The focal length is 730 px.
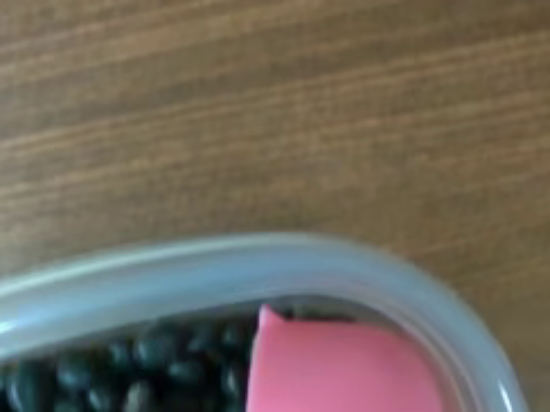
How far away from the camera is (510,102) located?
0.206 meters

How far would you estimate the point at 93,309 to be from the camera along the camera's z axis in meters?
0.130

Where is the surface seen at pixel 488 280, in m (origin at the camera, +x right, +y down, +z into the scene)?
(0.058, 0.021, 0.201)

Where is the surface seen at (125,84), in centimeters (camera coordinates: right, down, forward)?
(-4.3, -3.4, 21.1)

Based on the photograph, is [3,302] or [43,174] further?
[43,174]

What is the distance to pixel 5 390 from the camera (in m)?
0.146

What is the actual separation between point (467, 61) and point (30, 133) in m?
0.125

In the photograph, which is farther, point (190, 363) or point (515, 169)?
point (515, 169)

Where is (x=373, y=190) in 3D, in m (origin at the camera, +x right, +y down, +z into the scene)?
(0.027, -0.004, 0.205)

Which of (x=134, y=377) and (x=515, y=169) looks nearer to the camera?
(x=134, y=377)

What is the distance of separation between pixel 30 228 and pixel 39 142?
25 mm

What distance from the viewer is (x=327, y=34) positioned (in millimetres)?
210

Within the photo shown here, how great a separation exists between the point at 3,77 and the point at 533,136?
0.150 meters

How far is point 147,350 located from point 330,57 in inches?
3.92

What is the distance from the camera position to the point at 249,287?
0.430 ft

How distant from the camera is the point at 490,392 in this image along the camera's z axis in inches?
5.05

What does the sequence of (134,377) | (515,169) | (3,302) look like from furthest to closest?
1. (515,169)
2. (134,377)
3. (3,302)

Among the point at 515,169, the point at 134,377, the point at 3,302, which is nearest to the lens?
the point at 3,302

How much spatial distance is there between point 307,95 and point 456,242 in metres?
0.058

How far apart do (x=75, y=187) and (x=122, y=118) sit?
0.024 meters

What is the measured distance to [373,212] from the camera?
204 mm

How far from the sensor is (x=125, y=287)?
0.131 metres

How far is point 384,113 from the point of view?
0.207 metres
